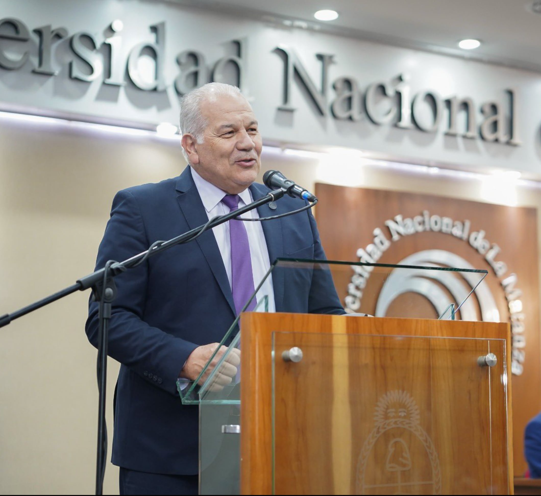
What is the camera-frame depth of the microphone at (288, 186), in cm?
267.4
